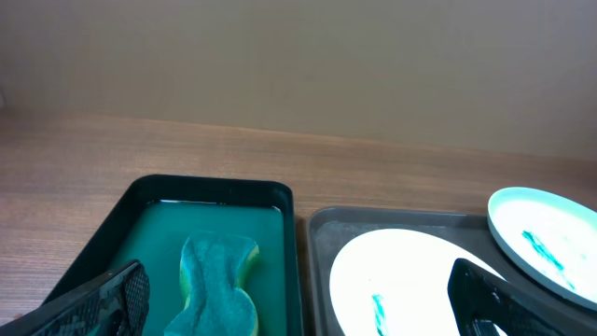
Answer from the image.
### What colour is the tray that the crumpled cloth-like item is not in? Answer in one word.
Grey

### What lateral correction lines the TCP up with the point seen at (547,237), in mm? Tell me briefly.
Approximately 316 mm right.

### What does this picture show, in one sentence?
It shows a crumpled teal item in a green-lined black tray beside a grey tray with white plates, all on a wooden surface.

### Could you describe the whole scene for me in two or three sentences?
Two dark-rimmed trays sit side by side on a brown wooden surface in front of a plain beige-grey wall. The left tray has a green interior and holds a crumpled teal cloth-like item, while the grey tray on the right holds a white plate, with another white plate tilted against its right side. Dark gripper parts show at the lower left and lower right edges.

